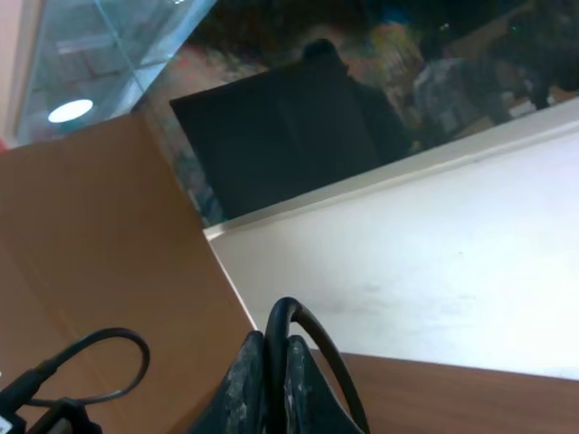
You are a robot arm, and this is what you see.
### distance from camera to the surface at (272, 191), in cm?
104.1 centimetres

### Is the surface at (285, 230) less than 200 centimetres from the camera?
yes

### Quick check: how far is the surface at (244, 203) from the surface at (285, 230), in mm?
293 millimetres

